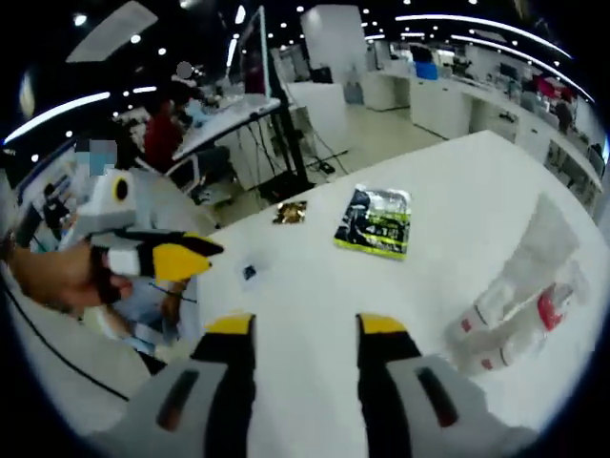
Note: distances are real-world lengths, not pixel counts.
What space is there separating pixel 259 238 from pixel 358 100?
4.006m

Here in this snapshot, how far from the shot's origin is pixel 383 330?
0.084m

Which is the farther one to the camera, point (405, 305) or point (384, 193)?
point (384, 193)

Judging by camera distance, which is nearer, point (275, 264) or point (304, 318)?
point (304, 318)

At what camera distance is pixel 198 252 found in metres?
0.186

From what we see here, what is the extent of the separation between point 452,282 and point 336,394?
0.691 feet

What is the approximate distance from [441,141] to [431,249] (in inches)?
99.03

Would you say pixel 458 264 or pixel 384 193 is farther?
pixel 384 193

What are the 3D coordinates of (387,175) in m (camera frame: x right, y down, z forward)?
(0.182, -0.116, 0.414)

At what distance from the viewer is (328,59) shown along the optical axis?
9.941ft

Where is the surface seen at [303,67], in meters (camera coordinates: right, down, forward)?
(-0.074, -3.915, 3.758)

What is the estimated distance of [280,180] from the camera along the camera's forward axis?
177.9 centimetres

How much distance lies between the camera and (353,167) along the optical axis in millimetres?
1836

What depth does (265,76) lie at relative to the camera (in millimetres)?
328

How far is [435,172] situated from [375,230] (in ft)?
0.809

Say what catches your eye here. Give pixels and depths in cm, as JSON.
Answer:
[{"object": "white table", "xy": [315, 286], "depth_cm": 27.2}]

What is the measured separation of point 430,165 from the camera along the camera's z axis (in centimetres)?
41.1

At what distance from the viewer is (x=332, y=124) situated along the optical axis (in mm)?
1769
